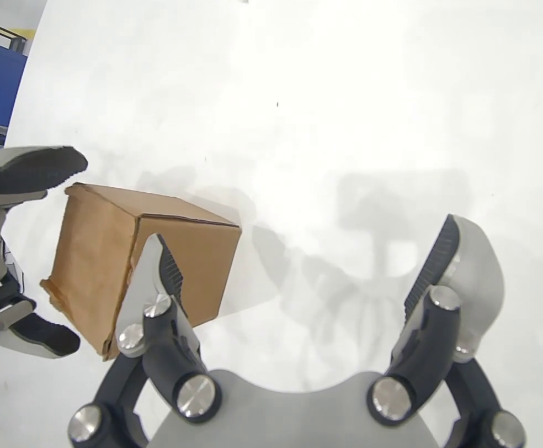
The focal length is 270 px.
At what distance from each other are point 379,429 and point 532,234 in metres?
0.126

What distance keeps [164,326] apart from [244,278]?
119 mm

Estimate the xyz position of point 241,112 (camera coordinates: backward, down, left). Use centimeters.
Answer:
(-20.7, -8.7, 2.1)

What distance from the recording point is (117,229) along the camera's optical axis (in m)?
0.137

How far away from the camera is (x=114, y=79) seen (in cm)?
31.0

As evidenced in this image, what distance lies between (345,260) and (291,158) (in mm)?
77

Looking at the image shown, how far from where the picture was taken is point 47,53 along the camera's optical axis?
439 millimetres

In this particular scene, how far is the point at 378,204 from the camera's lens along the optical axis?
0.494 feet

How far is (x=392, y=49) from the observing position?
15.1 centimetres

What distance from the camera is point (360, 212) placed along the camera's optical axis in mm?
156

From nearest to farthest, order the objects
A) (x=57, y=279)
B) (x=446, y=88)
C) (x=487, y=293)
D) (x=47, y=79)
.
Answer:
(x=487, y=293) < (x=446, y=88) < (x=57, y=279) < (x=47, y=79)

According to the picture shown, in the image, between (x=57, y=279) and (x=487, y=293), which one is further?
(x=57, y=279)

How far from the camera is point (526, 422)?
109mm

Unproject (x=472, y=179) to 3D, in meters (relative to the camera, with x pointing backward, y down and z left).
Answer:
(-0.127, -0.023, -0.105)

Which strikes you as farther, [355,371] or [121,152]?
[121,152]

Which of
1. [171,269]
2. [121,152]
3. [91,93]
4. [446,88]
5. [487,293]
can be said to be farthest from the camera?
[91,93]

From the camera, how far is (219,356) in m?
0.203

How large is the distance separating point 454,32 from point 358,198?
0.349 ft

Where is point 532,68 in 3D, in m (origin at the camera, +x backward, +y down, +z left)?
(-0.115, -0.078, -0.131)

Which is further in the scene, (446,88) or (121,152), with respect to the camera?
(121,152)

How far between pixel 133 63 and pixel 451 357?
36.8 centimetres

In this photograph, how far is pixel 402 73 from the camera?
0.147 m

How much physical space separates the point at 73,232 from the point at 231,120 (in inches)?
5.26
